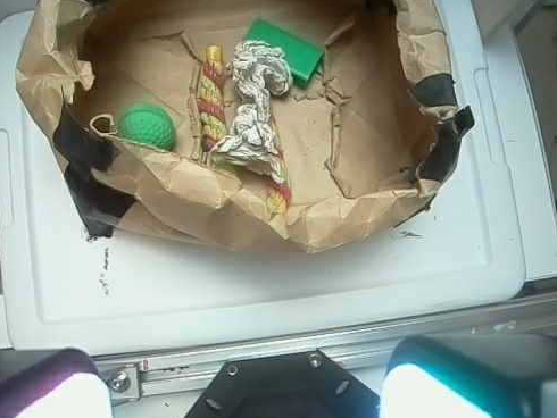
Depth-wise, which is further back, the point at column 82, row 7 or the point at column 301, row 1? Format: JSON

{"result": "point at column 301, row 1"}

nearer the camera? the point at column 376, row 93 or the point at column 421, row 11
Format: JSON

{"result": "point at column 421, row 11"}

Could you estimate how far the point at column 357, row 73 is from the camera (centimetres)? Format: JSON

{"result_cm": 32.1}

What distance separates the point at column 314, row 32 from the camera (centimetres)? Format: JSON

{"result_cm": 32.3}

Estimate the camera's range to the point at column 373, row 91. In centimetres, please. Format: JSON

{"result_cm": 31.9}

